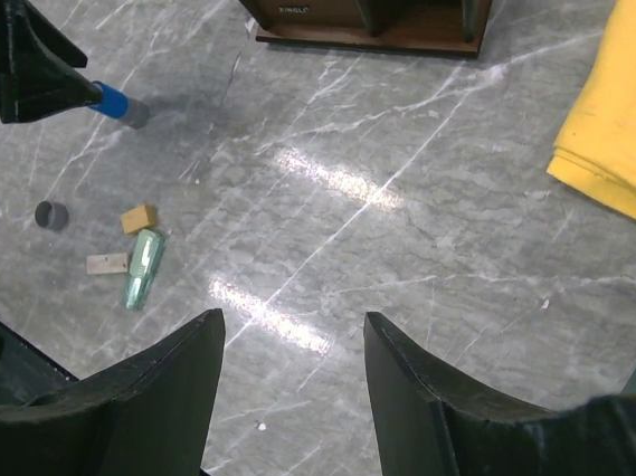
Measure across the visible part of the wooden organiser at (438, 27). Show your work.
Physical size: about 19.5 cm
Opposite edges: (258, 28), (484, 28)
Size in the image = 484 - 258 = 226 px
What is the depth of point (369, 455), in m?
0.373
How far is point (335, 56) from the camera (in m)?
0.394
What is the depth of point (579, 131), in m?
0.299
